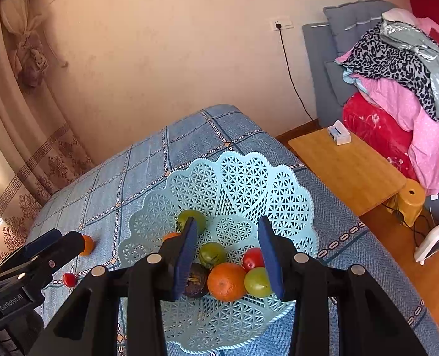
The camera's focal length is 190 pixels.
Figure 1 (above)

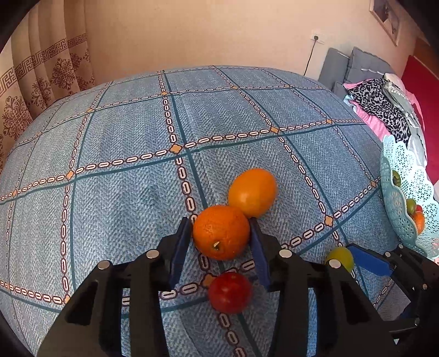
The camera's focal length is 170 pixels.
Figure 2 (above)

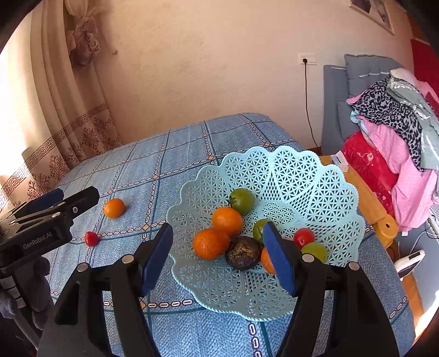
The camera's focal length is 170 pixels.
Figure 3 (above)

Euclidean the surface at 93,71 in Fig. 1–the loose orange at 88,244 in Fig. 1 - 106 cm
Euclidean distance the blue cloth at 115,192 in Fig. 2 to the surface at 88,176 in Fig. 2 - 4 cm
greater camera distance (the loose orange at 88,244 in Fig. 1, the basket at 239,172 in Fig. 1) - the loose orange
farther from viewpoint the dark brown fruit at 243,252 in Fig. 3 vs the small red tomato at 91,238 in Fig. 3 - the small red tomato
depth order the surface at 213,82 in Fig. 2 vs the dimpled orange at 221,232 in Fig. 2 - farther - the surface at 213,82 in Fig. 2
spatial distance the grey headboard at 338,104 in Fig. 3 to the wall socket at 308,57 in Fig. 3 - 44 cm
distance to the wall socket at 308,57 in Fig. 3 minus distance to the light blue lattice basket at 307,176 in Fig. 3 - 69 cm
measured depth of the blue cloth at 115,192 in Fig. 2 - 13 cm
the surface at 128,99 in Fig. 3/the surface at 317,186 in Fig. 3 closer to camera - the surface at 317,186 in Fig. 3
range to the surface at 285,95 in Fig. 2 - 27 cm
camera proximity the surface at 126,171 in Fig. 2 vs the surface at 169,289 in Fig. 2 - the surface at 169,289 in Fig. 2
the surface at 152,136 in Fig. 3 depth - 55 cm
